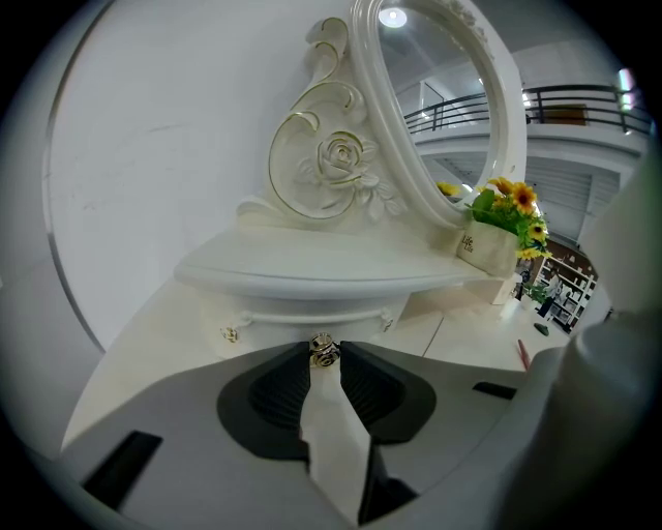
Operator: which is nearer, pixel (247, 373) or pixel (316, 177)
Options: pixel (247, 373) | pixel (316, 177)
Robot: pixel (247, 373)
Operator: How far does the camera sit from pixel (420, 352)?
Options: 0.10 m | 0.15 m
Robot: 0.15 m
Operator: Could you check if pixel (398, 198) is closer to the camera than 0.1 m?
Options: Yes | No
Robot: No
Operator: What distance separates pixel (435, 268) from the camera?
Options: 0.22 m | 0.07 m | 0.15 m | 0.10 m
Robot: 0.15 m
Operator: Give me the range from the camera to pixel (213, 278).
Options: 0.07 m | 0.12 m
Robot: 0.07 m
